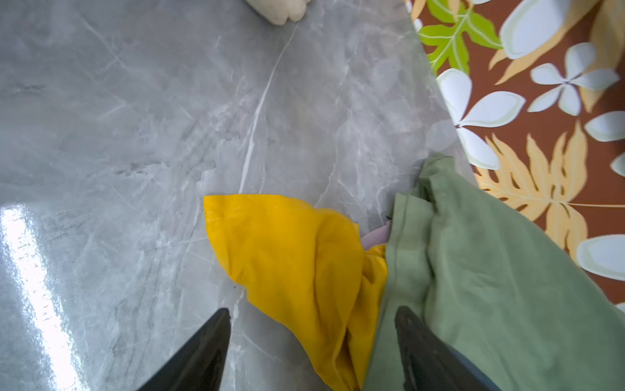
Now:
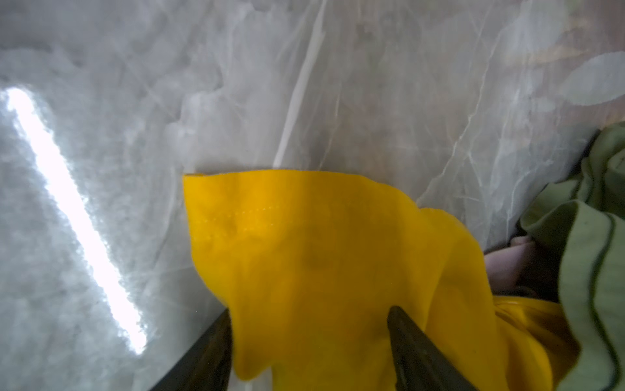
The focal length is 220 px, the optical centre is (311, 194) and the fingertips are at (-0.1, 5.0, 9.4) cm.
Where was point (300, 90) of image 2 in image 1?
[246, 164]
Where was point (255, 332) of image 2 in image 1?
[235, 257]
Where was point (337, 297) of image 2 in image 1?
[271, 241]
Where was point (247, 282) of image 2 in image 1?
[230, 237]
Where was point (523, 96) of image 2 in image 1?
[363, 152]
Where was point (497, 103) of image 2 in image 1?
[348, 156]
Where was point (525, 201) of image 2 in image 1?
[388, 202]
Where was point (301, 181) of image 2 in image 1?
[251, 197]
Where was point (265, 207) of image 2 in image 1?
[236, 207]
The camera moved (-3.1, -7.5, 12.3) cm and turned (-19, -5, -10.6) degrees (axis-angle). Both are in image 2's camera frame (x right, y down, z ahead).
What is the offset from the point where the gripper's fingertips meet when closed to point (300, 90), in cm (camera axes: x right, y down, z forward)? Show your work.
In image 1: (246, 164)
Lens distortion: small
Corrected for the turn = (246, 164) rotated by (19, 5, 10.6) degrees = (275, 74)
Parallax in x = 275 − 300 = -25 px
Pixels from centre = 275 − 311 = -36 px
Depth = (focal length × move right − pixels from centre × move ahead) ÷ parallax = (220 × (-3.1) − (-36) × 12.3) ÷ (-25) = (-682 − (-442.8)) ÷ (-25) = -239.2 ÷ (-25) = 9.6 cm
Right of the camera ≈ -0.5 cm
Down from the camera ≈ -4.2 cm
Offset = (right, down, depth) − fingertips = (-0.5, -4.2, 9.6) − (-0.1, 5.0, 9.4) = (-0.4, -9.2, 0.2) cm
Between the fingers? no
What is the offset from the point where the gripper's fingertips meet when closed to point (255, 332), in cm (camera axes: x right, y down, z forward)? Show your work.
In image 1: (235, 257)
Lens distortion: small
Corrected for the turn = (235, 257) rotated by (19, 5, 10.6) degrees = (255, 170)
Parallax in y = 170 − 332 = -162 px
Pixels from centre = 170 − 194 = -24 px
Depth = (focal length × move down − pixels from centre × move ahead) ÷ parallax = (220 × (-7.5) − (-24) × 12.3) ÷ (-162) = (-1650 − (-295.2)) ÷ (-162) = -1354.8 ÷ (-162) = 8.4 cm
Right of the camera ≈ -2.2 cm
Down from the camera ≈ 4.9 cm
Offset = (right, down, depth) − fingertips = (-2.2, 4.9, 8.4) − (-0.1, 5.0, 9.4) = (-2.1, -0.1, -1.0) cm
Between the fingers? maybe
